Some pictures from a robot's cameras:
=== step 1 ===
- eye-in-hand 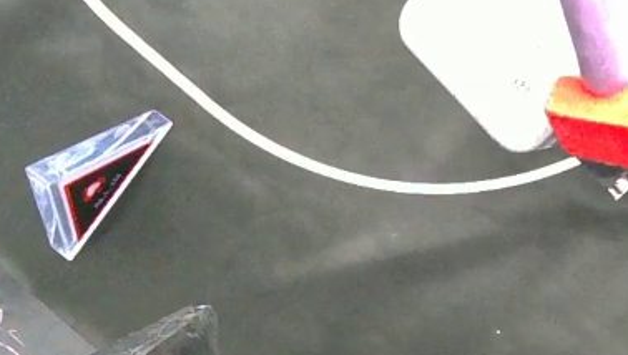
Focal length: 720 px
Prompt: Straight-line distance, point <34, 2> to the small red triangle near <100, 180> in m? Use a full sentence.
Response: A string stretched from point <34, 2> to the small red triangle near <100, 180> would measure 0.088 meters.

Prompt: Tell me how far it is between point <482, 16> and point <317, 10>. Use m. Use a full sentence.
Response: Point <317, 10> lies at a distance from point <482, 16> of about 0.183 meters.

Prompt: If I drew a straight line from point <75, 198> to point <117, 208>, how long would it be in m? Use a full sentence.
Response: As the crow flies, point <75, 198> to point <117, 208> is 0.037 meters.

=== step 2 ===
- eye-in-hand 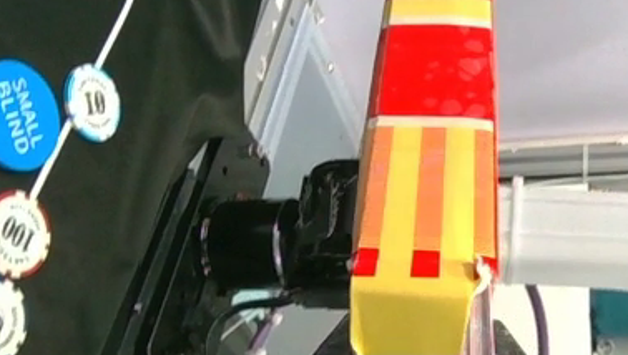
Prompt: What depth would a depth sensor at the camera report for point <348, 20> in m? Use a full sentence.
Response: In camera coordinates, point <348, 20> has a depth of 0.716 meters.

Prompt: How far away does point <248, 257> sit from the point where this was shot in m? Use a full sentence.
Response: Seen from the camera, point <248, 257> lies at a depth of 0.470 meters.

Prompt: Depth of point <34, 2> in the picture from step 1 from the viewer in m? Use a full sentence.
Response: Point <34, 2> in the picture from step 1 lies at roughly 0.328 meters from the camera.

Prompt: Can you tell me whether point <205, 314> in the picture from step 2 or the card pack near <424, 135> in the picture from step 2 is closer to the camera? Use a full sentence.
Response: Of the card pack near <424, 135> in the picture from step 2 and point <205, 314> in the picture from step 2, the one nearer the lens is the card pack near <424, 135> in the picture from step 2.

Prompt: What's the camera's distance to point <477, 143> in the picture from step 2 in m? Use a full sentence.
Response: From where the picture was taken, point <477, 143> in the picture from step 2 is about 0.113 meters away.

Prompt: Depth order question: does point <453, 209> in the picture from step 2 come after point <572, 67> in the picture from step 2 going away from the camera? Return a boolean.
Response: False

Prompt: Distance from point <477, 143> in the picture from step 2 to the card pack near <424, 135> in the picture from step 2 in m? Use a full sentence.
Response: The card pack near <424, 135> in the picture from step 2 and point <477, 143> in the picture from step 2 sit about 0.009 meters from each other.

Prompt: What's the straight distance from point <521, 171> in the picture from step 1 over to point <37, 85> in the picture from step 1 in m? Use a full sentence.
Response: Measured point to point, point <521, 171> in the picture from step 1 and point <37, 85> in the picture from step 1 are 0.205 meters apart.

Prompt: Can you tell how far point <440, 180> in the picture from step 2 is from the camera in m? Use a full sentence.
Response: The camera sees point <440, 180> in the picture from step 2 at a depth of 0.108 meters.

